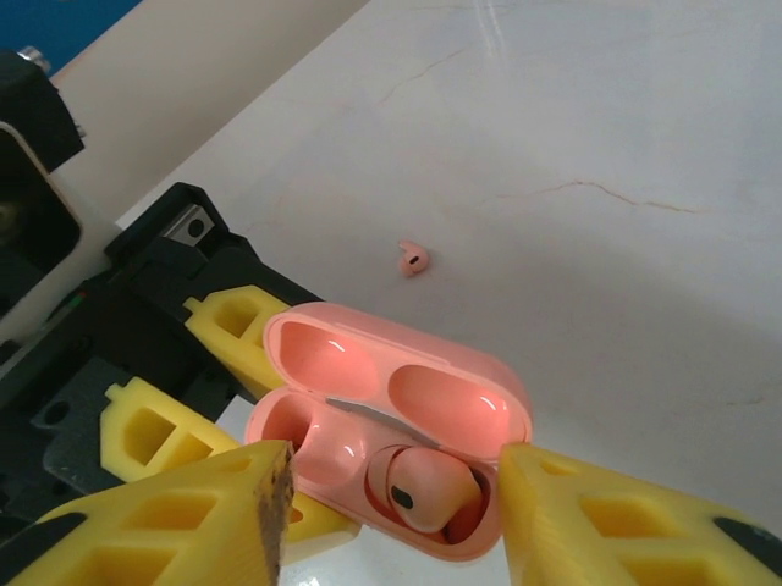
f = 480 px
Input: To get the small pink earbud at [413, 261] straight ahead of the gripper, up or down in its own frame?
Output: Down.
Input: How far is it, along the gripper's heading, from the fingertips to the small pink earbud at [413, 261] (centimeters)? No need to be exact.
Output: Roughly 22 cm.
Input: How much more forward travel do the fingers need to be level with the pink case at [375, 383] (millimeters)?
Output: Roughly 11 mm.
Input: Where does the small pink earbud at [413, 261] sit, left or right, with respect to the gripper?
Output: Right.
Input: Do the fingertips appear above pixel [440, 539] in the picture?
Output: Yes.
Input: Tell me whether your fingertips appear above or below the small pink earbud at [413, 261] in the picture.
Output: Below.
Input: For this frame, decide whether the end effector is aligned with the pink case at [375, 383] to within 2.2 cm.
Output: Yes.
